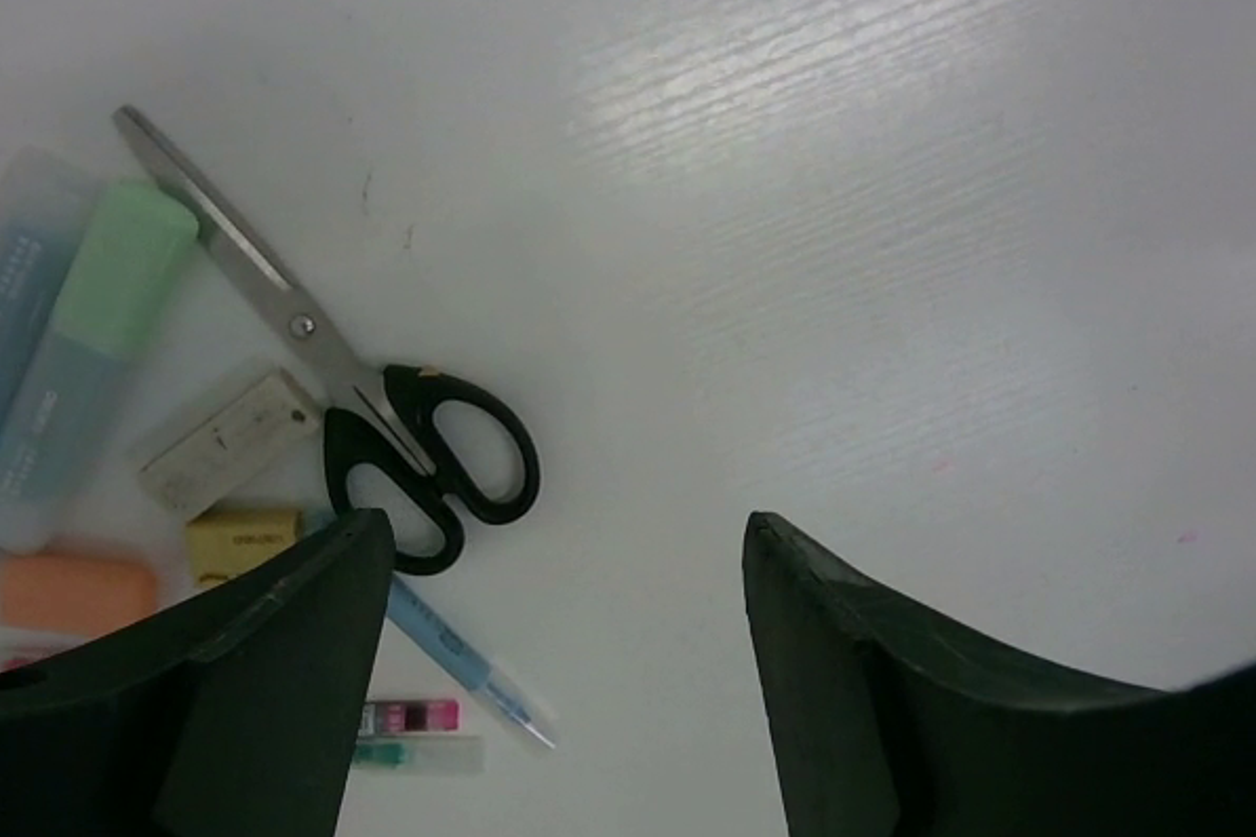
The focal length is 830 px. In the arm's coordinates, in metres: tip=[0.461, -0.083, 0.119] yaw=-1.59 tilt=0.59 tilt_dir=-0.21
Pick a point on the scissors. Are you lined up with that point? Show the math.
Scissors: at (382, 414)
Where the gripper would land: (533, 379)
Gap right in the picture ≈ -0.046 m
Gap up in the picture ≈ -0.008 m
Picture right, in the arm's axes = (cos(yaw), sin(yaw)) = (cos(-1.59), sin(-1.59)) = (-0.019, -1.000)
Picture up, in the arm's axes = (-sin(yaw), cos(yaw)) = (1.000, -0.019)
Move = gap right × picture right + gap up × picture up = -0.046 × (-0.019, -1.000) + (-0.008) × (1.000, -0.019) = (-0.007, 0.046) m
New position = tip + move = (0.461, -0.083) + (-0.007, 0.046) = (0.454, -0.037) m
Distance to move = √((-0.007)² + 0.046²) = 0.047 m
Lined up (within 0.02 m)? 0.047 ≥ 0.02, so no
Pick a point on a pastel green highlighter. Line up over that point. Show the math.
Pastel green highlighter: at (142, 232)
Where the gripper would land: (533, 379)
Gap right in the picture ≈ -0.100 m
Gap up in the picture ≈ 0.047 m
Picture right, in the arm's axes = (cos(yaw), sin(yaw)) = (cos(-1.59), sin(-1.59)) = (-0.019, -1.000)
Picture up, in the arm's axes = (-sin(yaw), cos(yaw)) = (1.000, -0.019)
Move = gap right × picture right + gap up × picture up = -0.100 × (-0.019, -1.000) + 0.047 × (1.000, -0.019) = (0.049, 0.099) m
New position = tip + move = (0.461, -0.083) + (0.049, 0.099) = (0.510, 0.016) m
Distance to move = √(0.049² + 0.099²) = 0.110 m
Lined up to begin with (within 0.02 m)? 0.110 ≥ 0.02, so no
